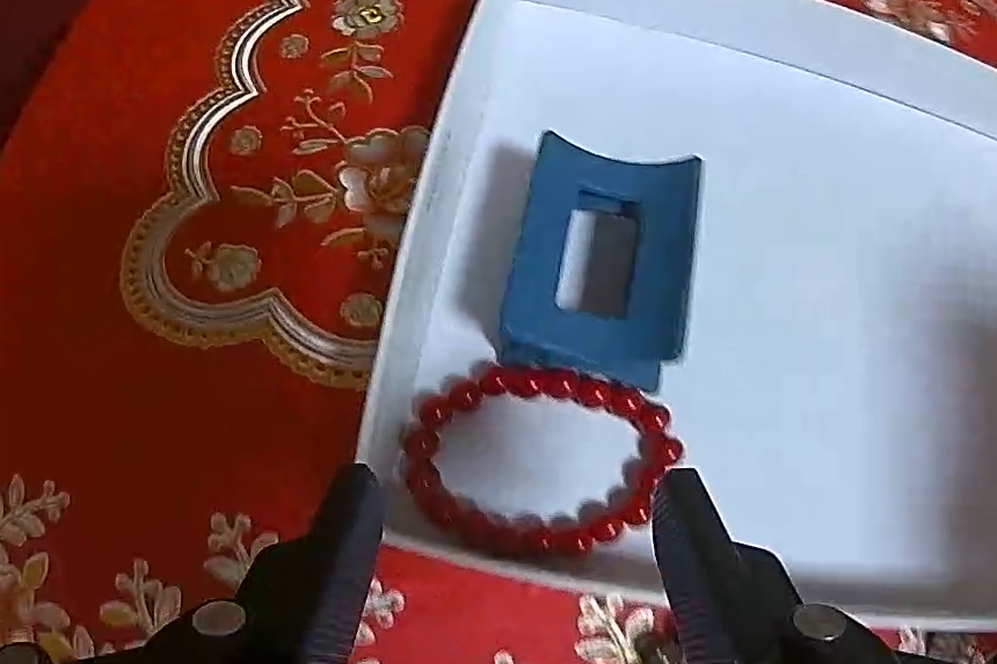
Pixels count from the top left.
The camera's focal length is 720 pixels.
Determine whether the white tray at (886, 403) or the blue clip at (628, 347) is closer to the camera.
The blue clip
